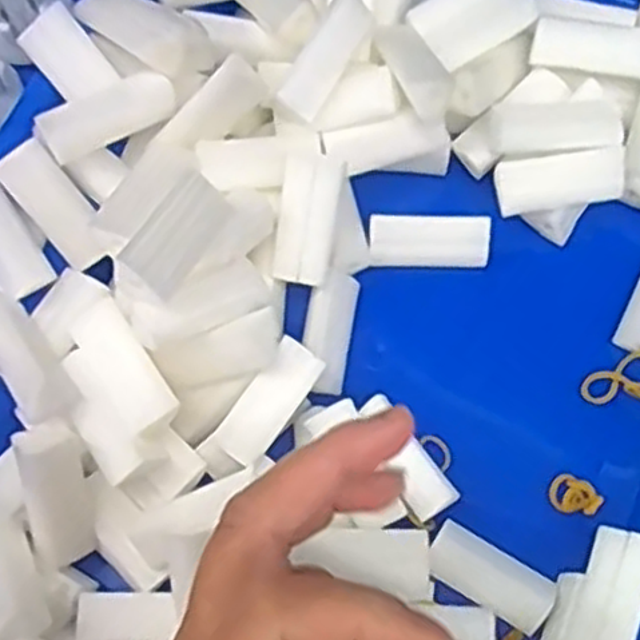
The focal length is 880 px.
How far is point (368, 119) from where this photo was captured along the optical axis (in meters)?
0.331

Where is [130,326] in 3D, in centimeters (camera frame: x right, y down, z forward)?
(-6.3, 0.3, 29.8)

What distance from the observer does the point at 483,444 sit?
328mm

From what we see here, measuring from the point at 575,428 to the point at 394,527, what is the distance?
8.0 cm

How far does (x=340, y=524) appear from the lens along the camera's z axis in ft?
0.967

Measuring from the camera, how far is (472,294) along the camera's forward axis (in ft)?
1.129

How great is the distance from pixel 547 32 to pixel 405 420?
19.6 cm

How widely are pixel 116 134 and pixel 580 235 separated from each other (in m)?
0.178

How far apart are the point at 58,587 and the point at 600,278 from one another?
22.9 centimetres

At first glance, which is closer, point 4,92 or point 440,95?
point 440,95

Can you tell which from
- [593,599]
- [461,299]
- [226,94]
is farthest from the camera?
[461,299]

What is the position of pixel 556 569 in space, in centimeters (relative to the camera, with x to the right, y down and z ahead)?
(8.4, 8.8, 30.5)

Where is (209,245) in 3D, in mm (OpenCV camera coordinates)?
(-37, -24, 298)

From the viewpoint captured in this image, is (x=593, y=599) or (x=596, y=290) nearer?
(x=593, y=599)

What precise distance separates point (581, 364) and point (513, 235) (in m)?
0.057

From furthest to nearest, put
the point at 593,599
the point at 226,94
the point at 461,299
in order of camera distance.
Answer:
the point at 461,299 > the point at 226,94 > the point at 593,599

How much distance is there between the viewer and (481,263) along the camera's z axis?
13.52 inches

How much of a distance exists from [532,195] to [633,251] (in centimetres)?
4.9

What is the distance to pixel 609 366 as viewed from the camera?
1.088 ft

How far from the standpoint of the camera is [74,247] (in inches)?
12.79

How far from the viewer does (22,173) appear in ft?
1.029

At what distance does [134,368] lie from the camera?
0.292 metres
